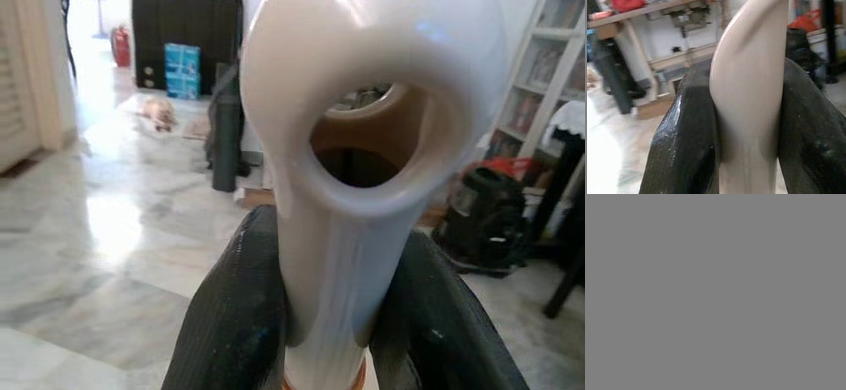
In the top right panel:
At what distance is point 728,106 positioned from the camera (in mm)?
68

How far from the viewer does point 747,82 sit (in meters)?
0.062

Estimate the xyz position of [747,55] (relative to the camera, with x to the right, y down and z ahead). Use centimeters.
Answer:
(0.8, -1.0, 5.9)

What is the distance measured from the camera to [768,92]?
0.209 feet

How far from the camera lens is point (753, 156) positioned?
7.8 centimetres

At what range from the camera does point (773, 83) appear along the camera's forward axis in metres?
0.063

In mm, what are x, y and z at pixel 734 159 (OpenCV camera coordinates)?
(6, 20, 79)

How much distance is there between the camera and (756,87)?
62 millimetres

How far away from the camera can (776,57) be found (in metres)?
0.061

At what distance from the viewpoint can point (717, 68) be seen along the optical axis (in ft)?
0.208

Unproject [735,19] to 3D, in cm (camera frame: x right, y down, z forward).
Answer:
(0.5, -1.8, 5.7)

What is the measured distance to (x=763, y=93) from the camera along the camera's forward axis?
0.209ft
